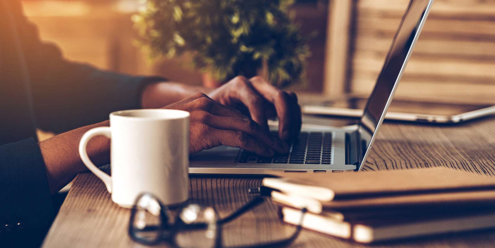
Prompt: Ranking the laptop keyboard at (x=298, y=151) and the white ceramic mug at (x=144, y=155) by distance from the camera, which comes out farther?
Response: The laptop keyboard.

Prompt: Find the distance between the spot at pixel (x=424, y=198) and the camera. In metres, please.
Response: 0.662 metres.

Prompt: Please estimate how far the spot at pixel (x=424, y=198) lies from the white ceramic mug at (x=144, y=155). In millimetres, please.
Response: 293 millimetres.

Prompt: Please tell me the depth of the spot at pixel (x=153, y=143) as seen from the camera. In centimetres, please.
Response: 69.8 centimetres.

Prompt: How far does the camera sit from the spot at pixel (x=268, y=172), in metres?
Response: 0.829 metres.

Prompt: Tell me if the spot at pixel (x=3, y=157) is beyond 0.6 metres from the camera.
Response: Yes.

